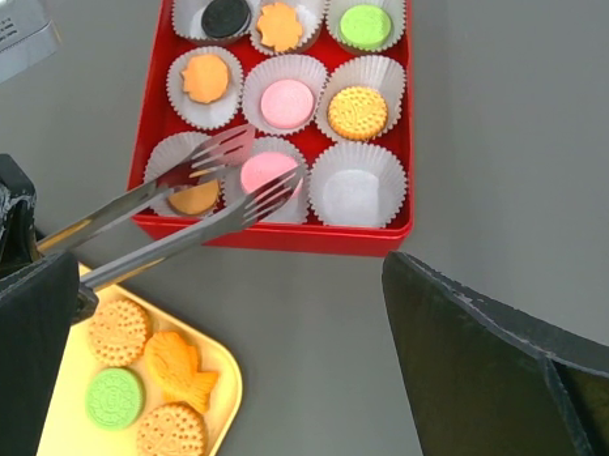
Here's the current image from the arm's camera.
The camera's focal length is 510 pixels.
Operator: Suppose the flower-shaped orange cookie near [281, 30] gets towed away from the scalloped orange cookie near [118, 325]. Which side of the flower-shaped orange cookie near [281, 30] is at the front, right or left?
Robot: Right
Operator: A graduated filter darkens the photo progressively toward its bottom edge. Which of the flower-shaped orange cookie near [281, 30] or the scalloped orange cookie near [118, 325] gets darkened more?
Robot: The scalloped orange cookie
Operator: After an up-down flip of the picture, where would the flower-shaped orange cookie near [281, 30] sit relative to the scalloped orange cookie near [118, 325]: left or right?
Robot: Right
